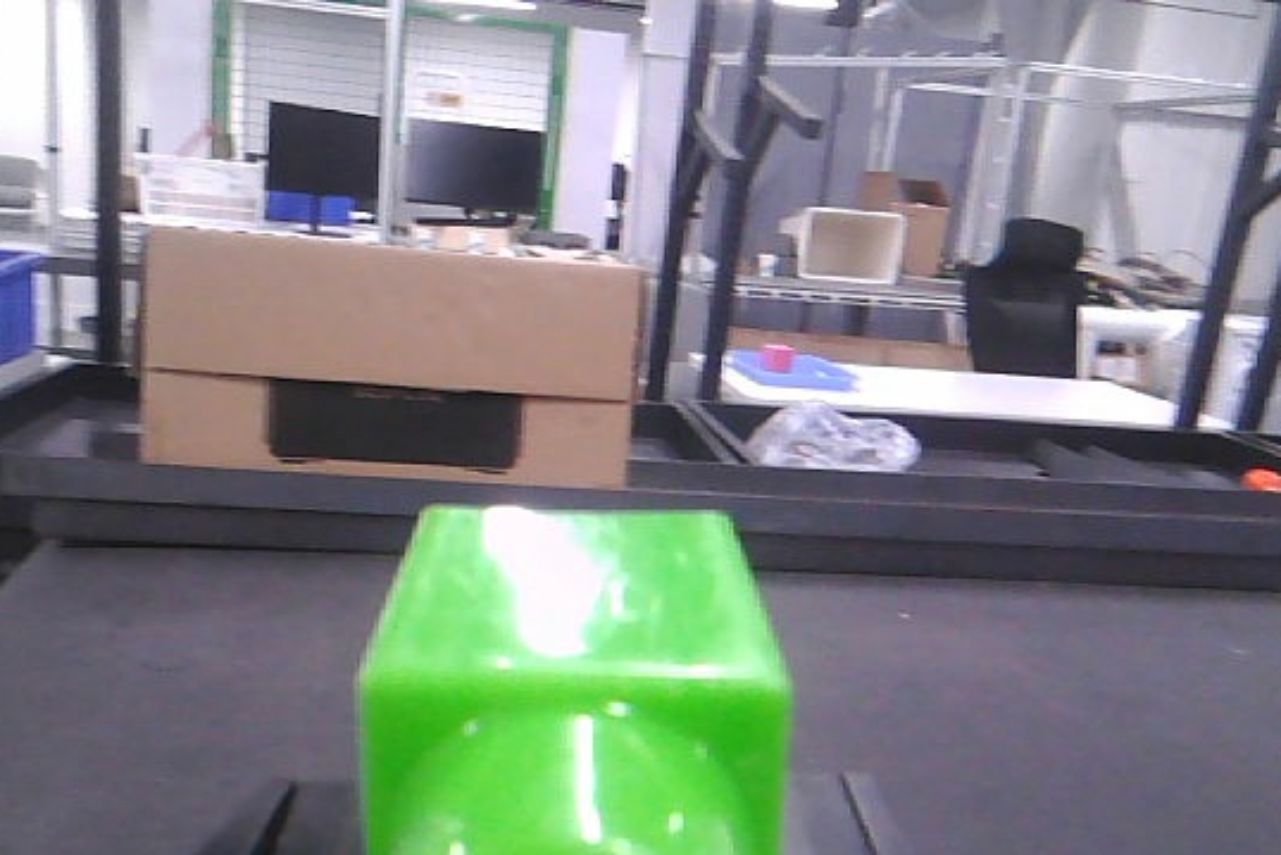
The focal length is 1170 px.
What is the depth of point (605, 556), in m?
0.112
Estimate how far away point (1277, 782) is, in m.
0.840
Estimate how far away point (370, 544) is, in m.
1.102
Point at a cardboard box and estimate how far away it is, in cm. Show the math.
Location: (313, 356)
Opposite edges: (144, 343), (633, 373)
Size in pixels = sqrt((633 - 144)^2 + (373 - 343)^2) = 490 px
True size: about 44.2 cm
Depth = focal length * true size / size in pixels = 1170 * 44.2 / 490 = 105.5 cm
